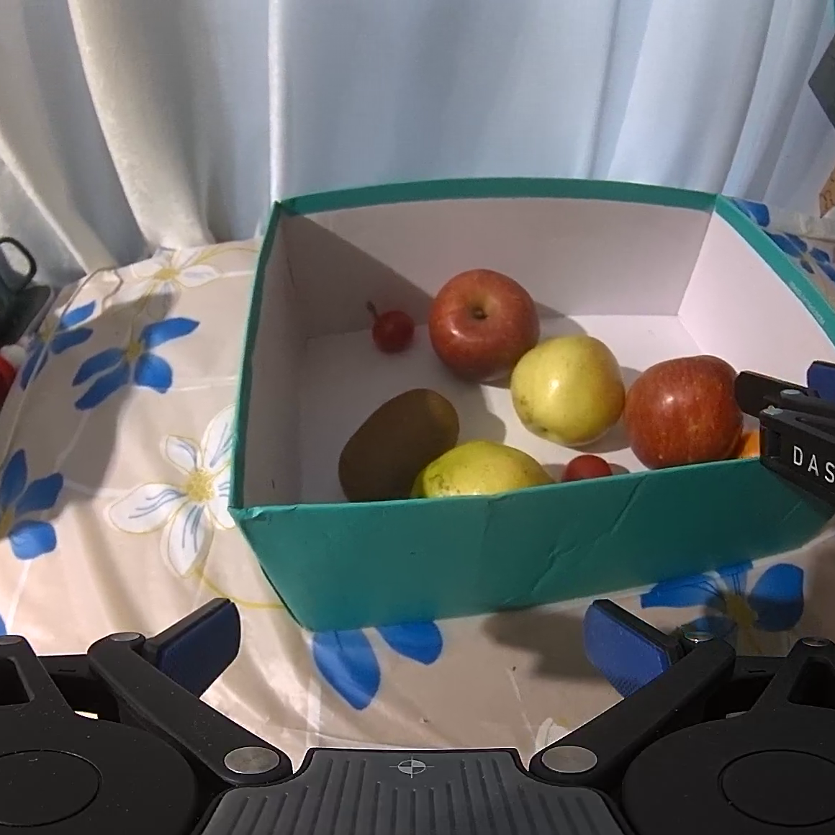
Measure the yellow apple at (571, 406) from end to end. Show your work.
True size: about 5.7 cm
Endpoints: (555, 337), (580, 445)
Size in pixels = sqrt((580 - 555)^2 + (445 - 337)^2) = 111 px
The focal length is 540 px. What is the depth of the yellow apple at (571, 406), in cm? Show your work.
Distance from the camera = focal length * true size / size in pixels = 540 * 5.7 / 111 = 27.7 cm
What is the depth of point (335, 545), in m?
0.169
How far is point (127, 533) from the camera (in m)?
0.273
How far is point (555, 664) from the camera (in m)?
0.228
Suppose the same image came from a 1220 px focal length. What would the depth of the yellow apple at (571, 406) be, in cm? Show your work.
Distance from the camera = focal length * true size / size in pixels = 1220 * 5.7 / 111 = 62.6 cm
